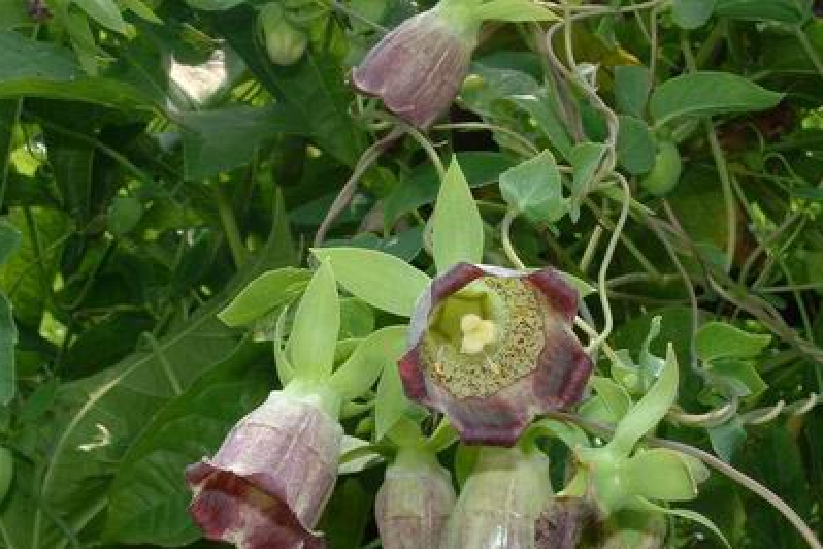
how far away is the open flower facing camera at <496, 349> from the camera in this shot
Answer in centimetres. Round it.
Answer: 45 cm
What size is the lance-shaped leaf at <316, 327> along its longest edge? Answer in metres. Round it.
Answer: 0.02 m
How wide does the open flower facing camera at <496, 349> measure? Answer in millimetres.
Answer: 28 mm
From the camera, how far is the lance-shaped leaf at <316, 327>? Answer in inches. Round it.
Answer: 18 in
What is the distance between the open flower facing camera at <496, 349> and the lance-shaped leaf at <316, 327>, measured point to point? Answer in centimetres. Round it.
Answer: 3 cm
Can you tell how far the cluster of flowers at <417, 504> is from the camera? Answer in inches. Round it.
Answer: 18 in
